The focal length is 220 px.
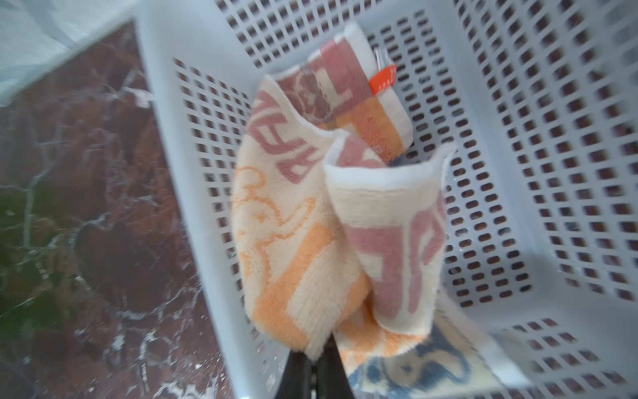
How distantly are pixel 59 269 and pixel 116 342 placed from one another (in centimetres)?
13.1

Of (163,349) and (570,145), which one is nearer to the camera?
(570,145)

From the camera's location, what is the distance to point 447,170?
0.643ft

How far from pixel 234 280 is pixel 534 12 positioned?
0.253m

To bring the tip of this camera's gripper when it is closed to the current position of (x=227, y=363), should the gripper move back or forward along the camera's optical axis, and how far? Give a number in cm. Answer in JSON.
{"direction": "forward", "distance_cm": 4.4}

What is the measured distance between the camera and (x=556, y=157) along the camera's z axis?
155 millimetres

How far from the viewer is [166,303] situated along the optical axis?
10.77 inches

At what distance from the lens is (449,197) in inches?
8.12

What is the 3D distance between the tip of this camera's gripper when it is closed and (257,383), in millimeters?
77

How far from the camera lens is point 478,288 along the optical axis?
20.0 centimetres

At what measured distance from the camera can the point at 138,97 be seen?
0.935 feet

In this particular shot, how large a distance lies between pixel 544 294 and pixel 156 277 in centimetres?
39.6

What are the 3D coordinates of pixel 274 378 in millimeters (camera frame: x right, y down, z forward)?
(-24, 111, 150)

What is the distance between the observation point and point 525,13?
0.149m

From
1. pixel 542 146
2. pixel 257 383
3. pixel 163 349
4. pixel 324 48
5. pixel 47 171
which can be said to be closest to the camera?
pixel 257 383

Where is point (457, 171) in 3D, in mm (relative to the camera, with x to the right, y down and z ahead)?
(134, -25, 205)

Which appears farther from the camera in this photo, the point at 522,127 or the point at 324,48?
the point at 324,48

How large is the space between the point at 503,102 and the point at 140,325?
44.2 cm

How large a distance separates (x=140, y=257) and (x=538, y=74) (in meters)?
0.417

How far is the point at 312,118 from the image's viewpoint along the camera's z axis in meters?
0.221

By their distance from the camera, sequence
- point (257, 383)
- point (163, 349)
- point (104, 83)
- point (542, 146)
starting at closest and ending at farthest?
point (257, 383) → point (542, 146) → point (163, 349) → point (104, 83)

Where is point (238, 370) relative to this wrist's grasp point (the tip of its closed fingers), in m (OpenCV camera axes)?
(-0.043, 0.046, 0.042)

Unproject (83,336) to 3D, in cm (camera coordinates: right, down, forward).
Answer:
(-30.8, 17.1, 30.3)

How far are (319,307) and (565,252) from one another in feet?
0.693

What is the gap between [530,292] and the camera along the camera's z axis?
189 millimetres

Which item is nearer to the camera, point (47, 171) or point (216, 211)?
point (216, 211)

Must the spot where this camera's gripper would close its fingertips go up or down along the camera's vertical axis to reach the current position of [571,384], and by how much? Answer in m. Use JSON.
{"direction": "down", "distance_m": 0.057}
